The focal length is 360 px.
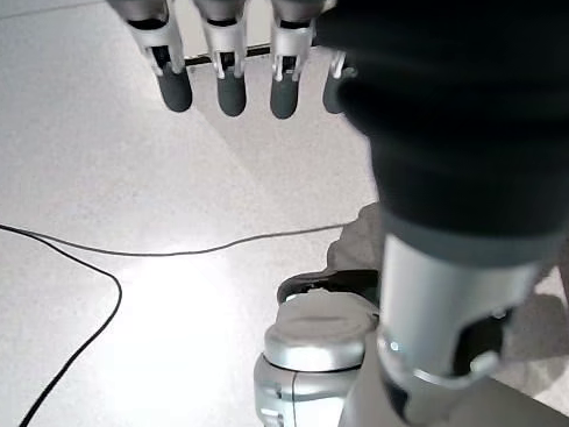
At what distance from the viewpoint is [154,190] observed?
2.010 ft

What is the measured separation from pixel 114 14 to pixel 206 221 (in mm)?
443

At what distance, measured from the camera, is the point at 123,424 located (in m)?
0.536

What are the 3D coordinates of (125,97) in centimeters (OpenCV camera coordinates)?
(-29.3, -21.2, 65.1)

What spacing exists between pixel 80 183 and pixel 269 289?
0.384 m

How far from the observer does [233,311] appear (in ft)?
1.864

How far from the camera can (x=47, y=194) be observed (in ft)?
2.017

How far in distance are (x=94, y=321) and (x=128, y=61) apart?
473 mm

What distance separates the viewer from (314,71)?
2.110ft

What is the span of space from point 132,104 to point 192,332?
421 mm

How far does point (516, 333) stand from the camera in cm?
56.4

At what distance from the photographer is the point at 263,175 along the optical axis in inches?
24.22

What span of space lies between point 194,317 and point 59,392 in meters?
0.252

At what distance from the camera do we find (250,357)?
0.553 meters

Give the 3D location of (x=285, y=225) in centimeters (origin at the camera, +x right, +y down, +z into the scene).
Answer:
(0.2, 2.0, 59.6)

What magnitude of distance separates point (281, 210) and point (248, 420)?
0.336 m

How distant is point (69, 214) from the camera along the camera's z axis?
60.6 cm

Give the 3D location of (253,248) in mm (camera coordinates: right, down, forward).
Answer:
(-53, 59, 589)
